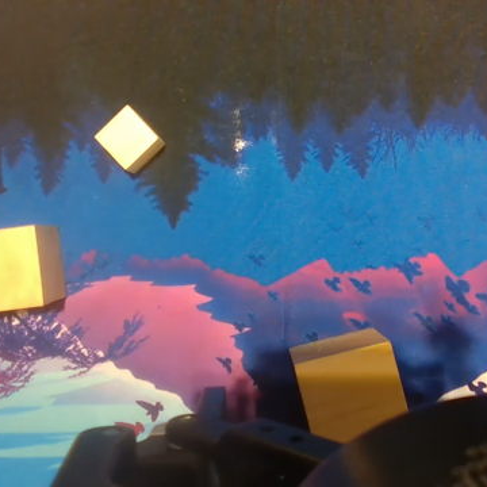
The true width of the small block located at column 126, row 137 is 3.5 centimetres.
In camera coordinates, the small block located at column 126, row 137 has a depth of 39.5 centimetres.
